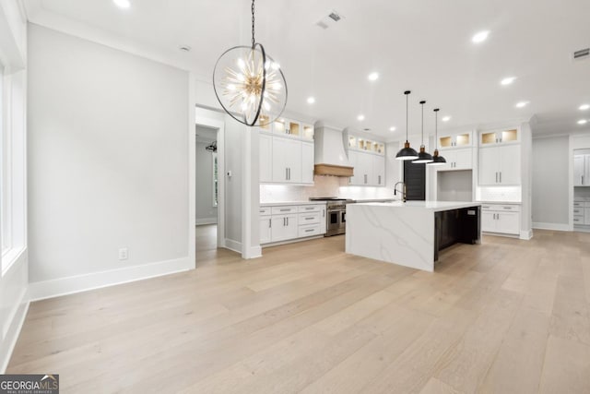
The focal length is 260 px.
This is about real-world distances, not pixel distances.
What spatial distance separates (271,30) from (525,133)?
253 inches

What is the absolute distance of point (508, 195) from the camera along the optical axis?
6.57 m

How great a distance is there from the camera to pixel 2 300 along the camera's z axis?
5.34ft

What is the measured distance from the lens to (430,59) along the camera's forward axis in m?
3.35

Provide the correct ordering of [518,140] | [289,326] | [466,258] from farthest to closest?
[518,140]
[466,258]
[289,326]

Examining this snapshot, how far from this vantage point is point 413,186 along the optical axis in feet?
25.7

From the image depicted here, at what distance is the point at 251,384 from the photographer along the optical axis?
1.44 meters

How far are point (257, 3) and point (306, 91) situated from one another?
2.28 meters

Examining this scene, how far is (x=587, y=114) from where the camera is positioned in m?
5.60

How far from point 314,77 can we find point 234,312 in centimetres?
346

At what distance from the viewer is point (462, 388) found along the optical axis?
4.61ft

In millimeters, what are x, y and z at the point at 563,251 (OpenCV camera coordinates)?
(4762, 964, 4590)

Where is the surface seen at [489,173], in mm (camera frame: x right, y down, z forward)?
(4888, -580, 6523)

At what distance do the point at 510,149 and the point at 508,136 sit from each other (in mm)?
381

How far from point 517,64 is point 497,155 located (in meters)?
3.66

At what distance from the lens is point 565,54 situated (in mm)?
3205

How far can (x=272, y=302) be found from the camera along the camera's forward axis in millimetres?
2512

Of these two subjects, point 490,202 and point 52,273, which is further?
point 490,202

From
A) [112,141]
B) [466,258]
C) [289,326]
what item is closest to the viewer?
[289,326]

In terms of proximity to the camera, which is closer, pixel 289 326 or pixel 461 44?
pixel 289 326

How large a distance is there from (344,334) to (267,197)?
404cm

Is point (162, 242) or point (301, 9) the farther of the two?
point (162, 242)

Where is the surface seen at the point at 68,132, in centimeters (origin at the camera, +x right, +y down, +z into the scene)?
(-235, -67, 269)
